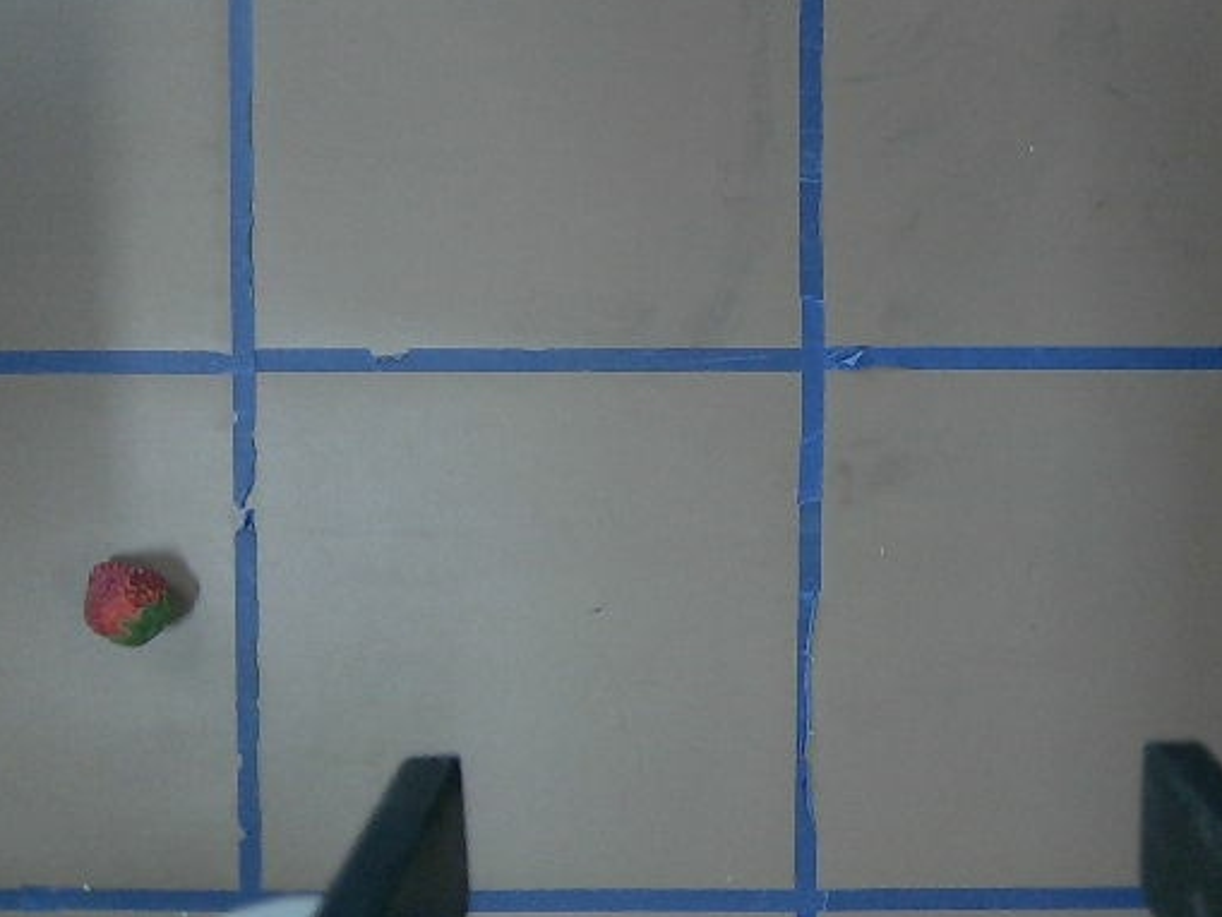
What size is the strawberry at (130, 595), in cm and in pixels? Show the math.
Physical size: about 3.2 cm
Edges: (130, 565), (130, 644)
Size in pixels = 644 - 565 = 79 px
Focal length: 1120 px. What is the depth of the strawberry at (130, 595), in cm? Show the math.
Distance from the camera = focal length * physical size / size in pixels = 1120 * 3.2 / 79 = 45.4 cm
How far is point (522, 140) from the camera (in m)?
0.472
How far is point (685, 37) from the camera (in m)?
0.470
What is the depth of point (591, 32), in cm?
47.0
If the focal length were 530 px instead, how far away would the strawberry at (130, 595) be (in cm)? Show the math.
Distance from the camera = focal length * physical size / size in pixels = 530 * 3.2 / 79 = 21.5 cm
